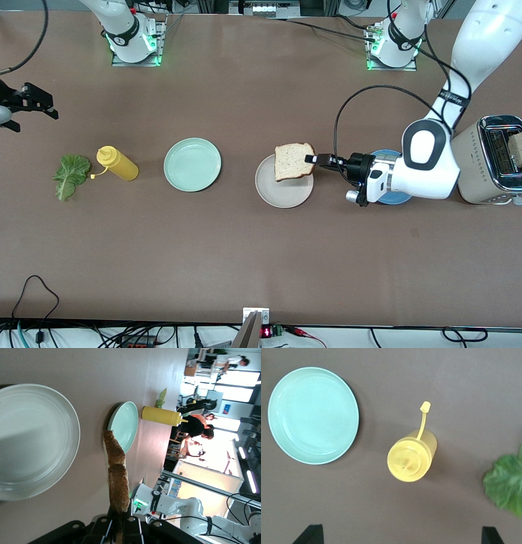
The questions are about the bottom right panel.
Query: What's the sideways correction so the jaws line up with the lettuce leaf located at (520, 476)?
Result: right 199 mm
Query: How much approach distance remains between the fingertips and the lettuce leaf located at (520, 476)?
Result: roughly 340 mm
